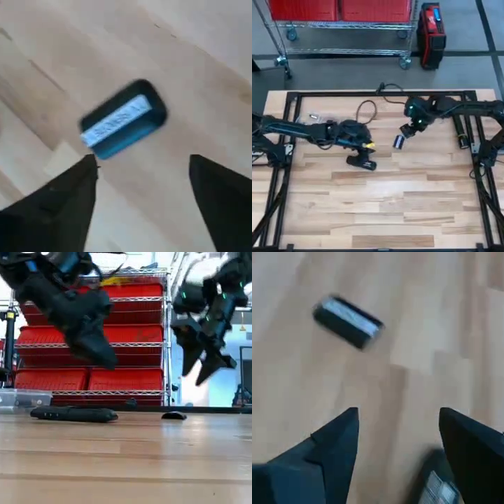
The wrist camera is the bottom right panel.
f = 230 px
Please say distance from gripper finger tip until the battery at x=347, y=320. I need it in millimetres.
I'd put it at 152mm.
